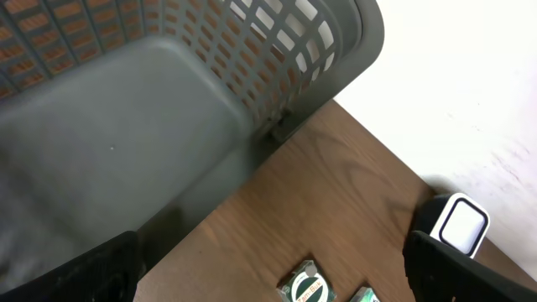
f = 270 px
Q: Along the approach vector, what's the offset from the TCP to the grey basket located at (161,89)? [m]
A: ~0.320 m
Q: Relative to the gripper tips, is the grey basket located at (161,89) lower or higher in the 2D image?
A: higher
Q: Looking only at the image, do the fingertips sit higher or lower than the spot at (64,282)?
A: higher
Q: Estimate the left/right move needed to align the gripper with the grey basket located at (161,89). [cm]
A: left by 15.7 cm
